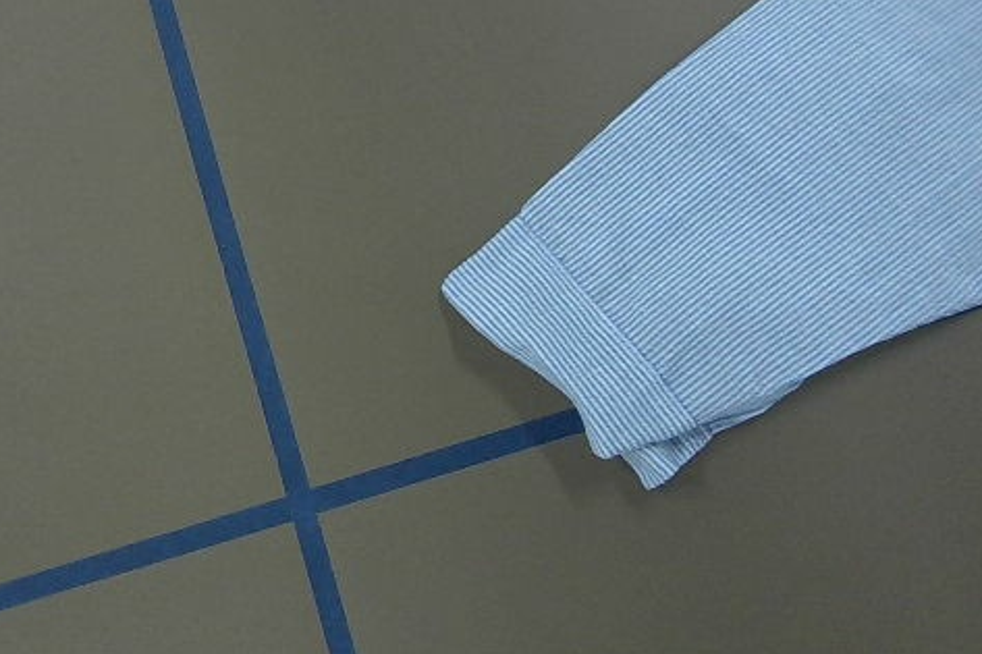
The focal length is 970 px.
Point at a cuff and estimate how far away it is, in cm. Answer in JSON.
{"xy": [515, 291], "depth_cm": 38.4}
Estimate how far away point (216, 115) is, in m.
0.41
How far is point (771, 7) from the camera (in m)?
0.40
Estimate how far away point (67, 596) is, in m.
0.39
